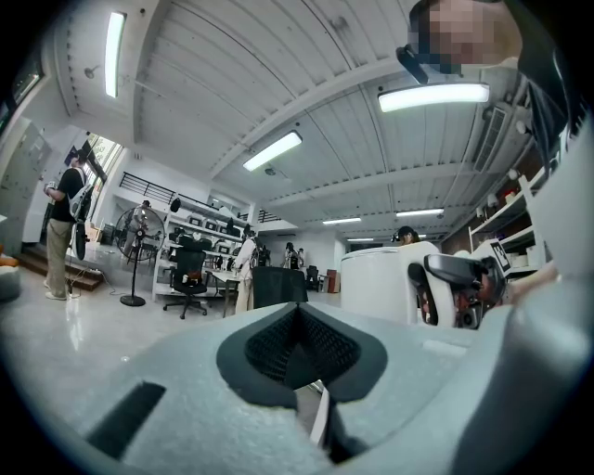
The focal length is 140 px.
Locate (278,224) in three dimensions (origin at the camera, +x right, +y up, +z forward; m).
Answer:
(-0.777, 0.438, 5.733)

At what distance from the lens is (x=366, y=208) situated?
396.9 centimetres

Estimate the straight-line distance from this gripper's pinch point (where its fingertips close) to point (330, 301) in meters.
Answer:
4.535

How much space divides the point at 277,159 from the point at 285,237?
13.182 feet

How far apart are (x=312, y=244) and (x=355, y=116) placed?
4.655m

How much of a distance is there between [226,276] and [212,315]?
28.30 inches

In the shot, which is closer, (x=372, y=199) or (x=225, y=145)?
(x=225, y=145)

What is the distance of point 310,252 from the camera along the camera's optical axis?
5.655m

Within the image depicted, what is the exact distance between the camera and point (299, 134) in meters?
1.562

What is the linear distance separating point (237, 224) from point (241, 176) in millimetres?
1204

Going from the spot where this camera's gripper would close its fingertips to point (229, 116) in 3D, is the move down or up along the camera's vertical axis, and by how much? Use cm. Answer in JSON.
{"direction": "up", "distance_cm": 179.6}

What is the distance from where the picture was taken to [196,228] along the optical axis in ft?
8.026

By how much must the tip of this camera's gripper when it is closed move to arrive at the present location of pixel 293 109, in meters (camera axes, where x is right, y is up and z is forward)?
(-0.056, 1.558, 1.252)

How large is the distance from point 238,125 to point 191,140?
1.095 meters

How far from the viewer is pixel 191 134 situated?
1.845m

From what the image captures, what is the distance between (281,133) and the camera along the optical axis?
1905 mm

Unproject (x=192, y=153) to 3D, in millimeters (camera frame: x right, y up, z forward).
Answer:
(-2217, 1715, 2308)

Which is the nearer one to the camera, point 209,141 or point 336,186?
point 209,141

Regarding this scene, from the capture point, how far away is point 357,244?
588.1cm

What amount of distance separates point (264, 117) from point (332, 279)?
5687mm

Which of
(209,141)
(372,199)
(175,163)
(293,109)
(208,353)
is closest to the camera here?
(208,353)

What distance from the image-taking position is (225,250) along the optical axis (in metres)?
2.913

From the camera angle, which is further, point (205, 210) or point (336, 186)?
point (336, 186)

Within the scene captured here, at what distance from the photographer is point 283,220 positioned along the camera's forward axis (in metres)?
5.135

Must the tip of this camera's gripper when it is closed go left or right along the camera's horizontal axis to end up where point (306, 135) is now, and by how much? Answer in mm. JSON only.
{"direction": "right", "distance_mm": 132}

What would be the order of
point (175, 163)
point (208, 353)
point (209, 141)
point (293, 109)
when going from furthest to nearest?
point (175, 163) > point (209, 141) > point (293, 109) > point (208, 353)

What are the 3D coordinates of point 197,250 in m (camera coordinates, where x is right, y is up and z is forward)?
(-1.875, -0.306, 2.288)
